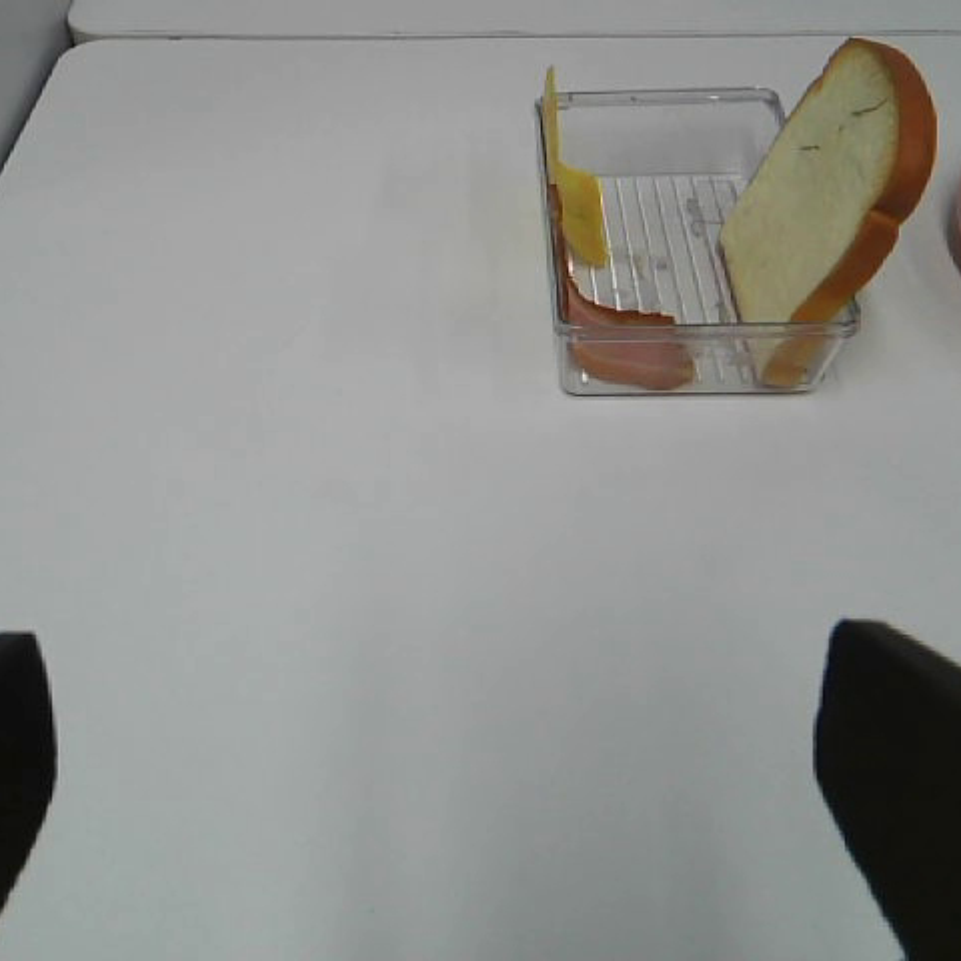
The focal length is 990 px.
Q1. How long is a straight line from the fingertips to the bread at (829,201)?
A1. About 14.9 inches straight-line.

